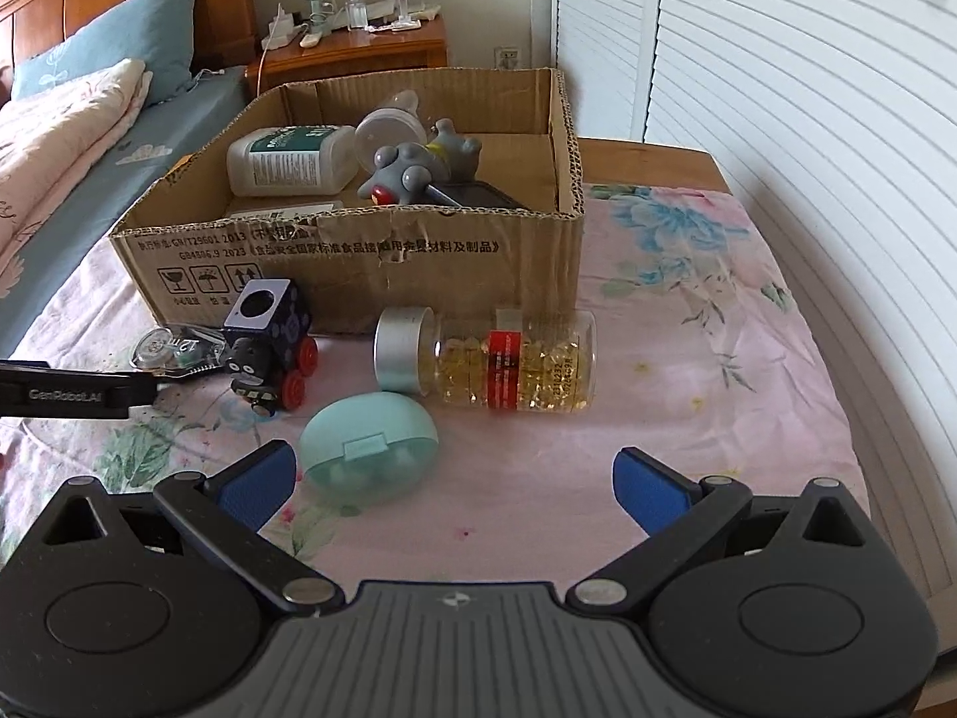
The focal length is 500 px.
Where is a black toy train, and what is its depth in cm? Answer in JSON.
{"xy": [272, 353], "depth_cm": 21.2}
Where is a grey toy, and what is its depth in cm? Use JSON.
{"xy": [404, 170], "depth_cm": 28.4}
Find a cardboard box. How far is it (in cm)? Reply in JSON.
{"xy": [360, 260], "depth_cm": 22.1}
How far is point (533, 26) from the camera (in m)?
1.285
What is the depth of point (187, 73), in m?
0.965
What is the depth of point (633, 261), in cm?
29.3
